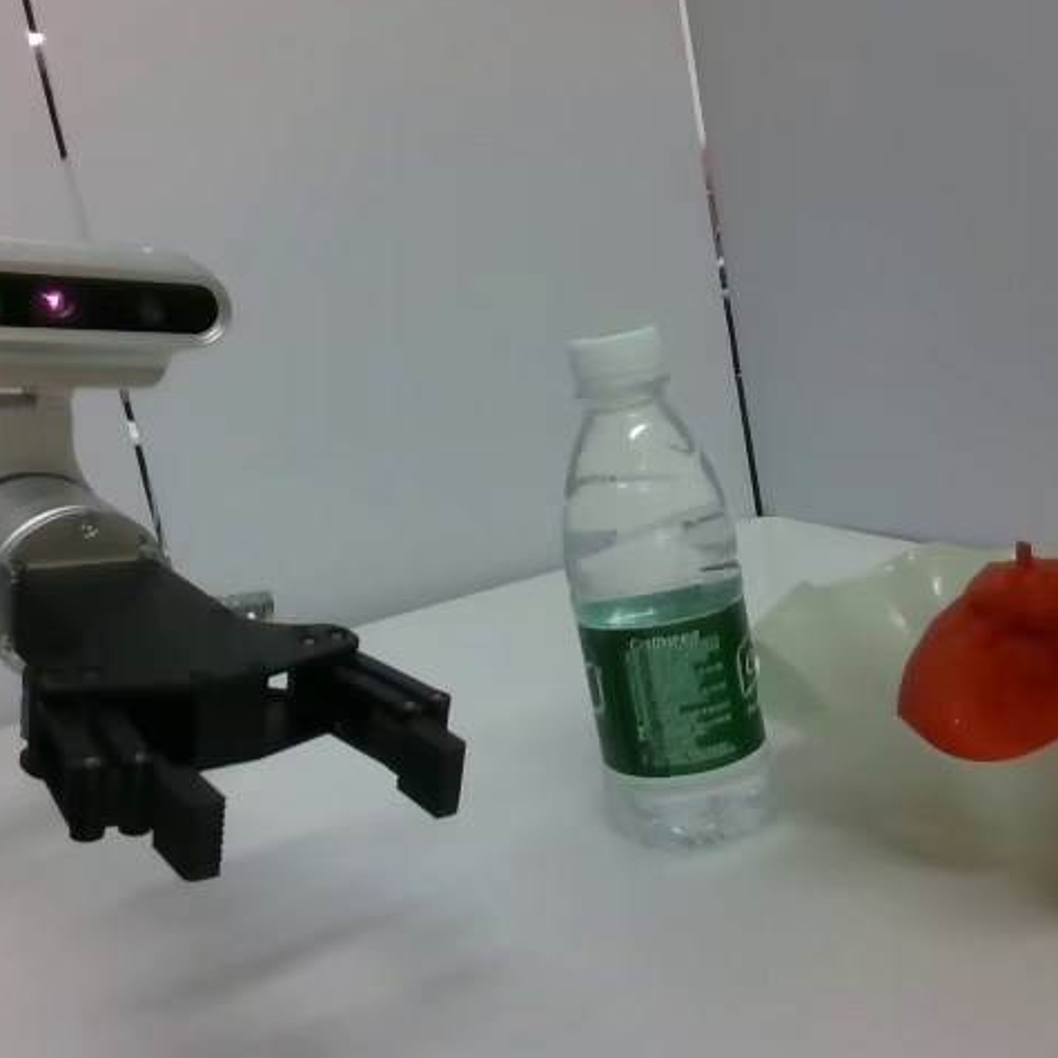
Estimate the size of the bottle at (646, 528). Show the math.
Real size ≈ 17.7 cm
Edges: (612, 336), (702, 843)
Apparent size = √((702 - 612)² + (843 - 336)²) = 515 px
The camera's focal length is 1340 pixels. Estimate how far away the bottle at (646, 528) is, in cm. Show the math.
Distance = focal length · real size / apparent size = 1340 · 17.7 / 515 = 46.1 cm
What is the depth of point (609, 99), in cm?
89.1
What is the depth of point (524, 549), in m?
0.916
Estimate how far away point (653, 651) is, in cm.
45.1
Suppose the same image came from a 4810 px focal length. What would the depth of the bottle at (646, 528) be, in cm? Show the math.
Distance = focal length · real size / apparent size = 4810 · 17.7 / 515 = 165.3 cm
